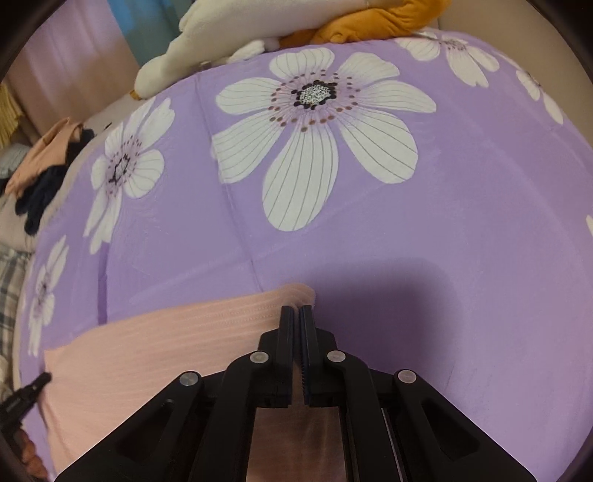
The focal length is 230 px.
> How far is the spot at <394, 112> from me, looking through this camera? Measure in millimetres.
156 mm.
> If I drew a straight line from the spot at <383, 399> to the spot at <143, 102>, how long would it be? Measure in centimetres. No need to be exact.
75 cm.
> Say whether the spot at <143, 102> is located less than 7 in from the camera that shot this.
No.
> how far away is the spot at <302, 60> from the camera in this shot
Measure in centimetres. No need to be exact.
21 cm.
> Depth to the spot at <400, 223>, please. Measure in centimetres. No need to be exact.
12 cm.
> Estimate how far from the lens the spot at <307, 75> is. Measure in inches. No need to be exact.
8 in.
